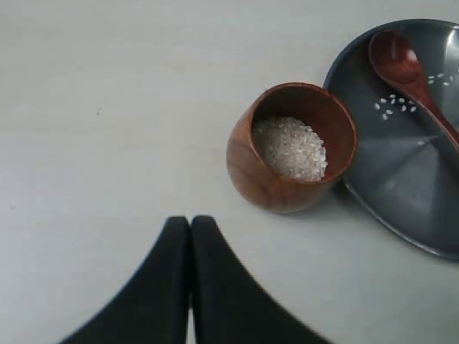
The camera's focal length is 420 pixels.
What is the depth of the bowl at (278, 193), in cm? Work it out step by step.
Physical size ≈ 8.7 cm
Edges: (244, 198), (335, 98)
Size in the image = sqrt((335 - 244)^2 + (198 - 98)^2) = 135 px
Depth = focal length * physical size / size in the image = 420 * 8.7 / 135 = 27.1 cm
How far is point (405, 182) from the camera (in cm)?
32.4
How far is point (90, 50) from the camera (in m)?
0.352
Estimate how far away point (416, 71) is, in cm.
35.5
